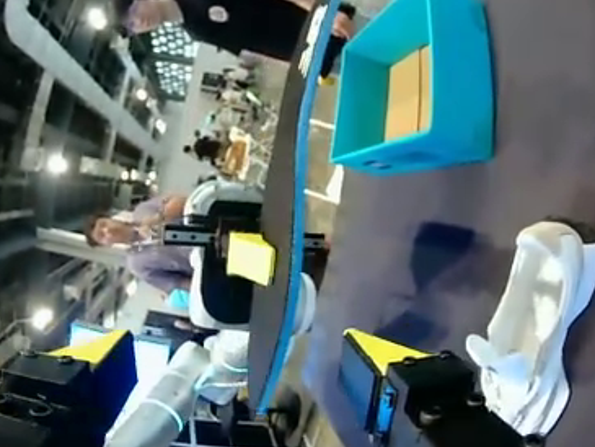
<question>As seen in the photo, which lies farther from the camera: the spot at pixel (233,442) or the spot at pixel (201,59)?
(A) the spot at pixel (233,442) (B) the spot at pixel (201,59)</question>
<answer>B</answer>
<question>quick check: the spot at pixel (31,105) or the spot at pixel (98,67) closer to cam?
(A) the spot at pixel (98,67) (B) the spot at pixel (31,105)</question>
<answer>B</answer>
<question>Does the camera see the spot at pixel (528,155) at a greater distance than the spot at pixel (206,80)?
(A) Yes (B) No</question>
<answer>B</answer>
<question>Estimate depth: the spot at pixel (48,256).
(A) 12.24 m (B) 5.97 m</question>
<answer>B</answer>
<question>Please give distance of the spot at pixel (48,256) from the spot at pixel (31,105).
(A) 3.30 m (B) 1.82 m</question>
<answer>A</answer>
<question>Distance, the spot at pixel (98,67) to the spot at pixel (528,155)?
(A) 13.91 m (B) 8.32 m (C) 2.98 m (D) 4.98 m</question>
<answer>B</answer>
